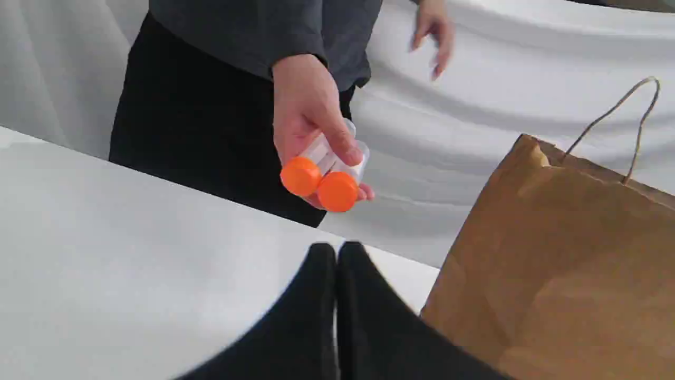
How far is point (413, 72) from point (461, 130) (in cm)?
22.0

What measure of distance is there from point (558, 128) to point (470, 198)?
0.991 feet

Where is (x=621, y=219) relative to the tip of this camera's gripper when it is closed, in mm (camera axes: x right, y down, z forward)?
(167, 4, 158)

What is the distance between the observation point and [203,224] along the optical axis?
618 mm

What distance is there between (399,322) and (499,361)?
0.927 feet

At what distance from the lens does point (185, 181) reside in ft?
2.476

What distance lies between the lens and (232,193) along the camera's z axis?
2.554 feet

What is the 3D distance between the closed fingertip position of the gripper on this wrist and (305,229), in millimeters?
605

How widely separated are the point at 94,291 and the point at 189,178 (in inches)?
13.22

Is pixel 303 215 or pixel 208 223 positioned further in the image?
pixel 303 215

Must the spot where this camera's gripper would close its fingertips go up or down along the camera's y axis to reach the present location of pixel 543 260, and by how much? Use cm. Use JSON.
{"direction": "down", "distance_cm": 3.5}

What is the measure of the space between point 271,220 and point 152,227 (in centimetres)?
18.6

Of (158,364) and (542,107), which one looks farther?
(542,107)

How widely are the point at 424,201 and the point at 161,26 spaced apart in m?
0.906

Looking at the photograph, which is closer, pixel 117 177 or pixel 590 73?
pixel 117 177

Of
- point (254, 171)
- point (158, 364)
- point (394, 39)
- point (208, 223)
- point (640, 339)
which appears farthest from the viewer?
point (394, 39)

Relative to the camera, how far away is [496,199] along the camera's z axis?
37.0 centimetres

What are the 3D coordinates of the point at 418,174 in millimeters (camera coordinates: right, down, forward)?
(243, 34, 1325)

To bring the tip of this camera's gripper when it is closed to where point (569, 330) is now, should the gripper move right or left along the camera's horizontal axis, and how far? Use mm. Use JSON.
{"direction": "right", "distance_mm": 147}

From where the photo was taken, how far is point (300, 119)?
43.8 centimetres

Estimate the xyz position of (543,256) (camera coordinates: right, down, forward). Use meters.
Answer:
(0.138, 0.061, 0.312)

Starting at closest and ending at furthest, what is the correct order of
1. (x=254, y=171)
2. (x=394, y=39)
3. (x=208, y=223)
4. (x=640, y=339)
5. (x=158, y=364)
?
(x=640, y=339), (x=158, y=364), (x=208, y=223), (x=254, y=171), (x=394, y=39)

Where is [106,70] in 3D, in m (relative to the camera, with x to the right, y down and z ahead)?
(-0.478, -0.194, 1.017)

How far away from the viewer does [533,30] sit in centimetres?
115.4

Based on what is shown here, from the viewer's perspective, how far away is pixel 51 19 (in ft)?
3.180

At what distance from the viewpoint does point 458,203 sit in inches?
54.77

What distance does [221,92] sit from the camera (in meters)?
0.710
